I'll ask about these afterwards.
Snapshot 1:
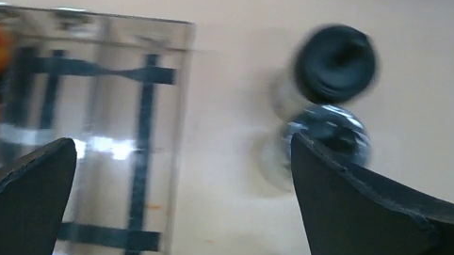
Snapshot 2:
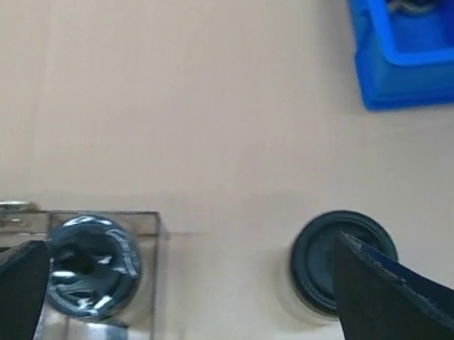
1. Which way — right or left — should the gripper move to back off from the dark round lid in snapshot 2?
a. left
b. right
b. right
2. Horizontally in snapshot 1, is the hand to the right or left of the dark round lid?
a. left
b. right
a. left
